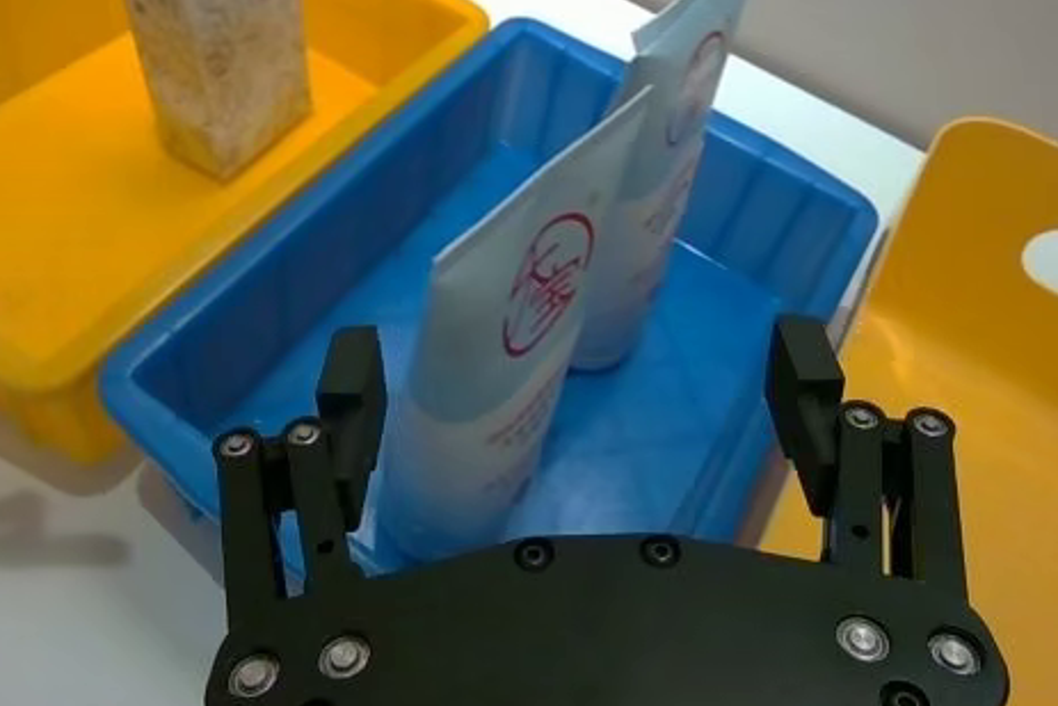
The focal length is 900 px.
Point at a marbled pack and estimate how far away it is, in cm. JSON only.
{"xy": [218, 21], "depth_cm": 33.7}
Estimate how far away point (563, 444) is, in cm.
35.1
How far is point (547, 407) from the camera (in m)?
0.26
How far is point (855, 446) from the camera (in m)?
0.15
